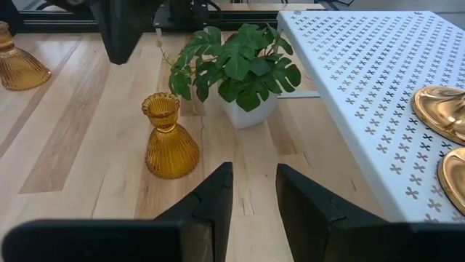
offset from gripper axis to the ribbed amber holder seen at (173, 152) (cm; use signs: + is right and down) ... [-8.2, 6.5]
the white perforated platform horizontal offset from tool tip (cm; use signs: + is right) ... 13.4
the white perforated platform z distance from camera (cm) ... 23.9
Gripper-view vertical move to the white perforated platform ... up
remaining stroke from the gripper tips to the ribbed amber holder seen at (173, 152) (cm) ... 15.9
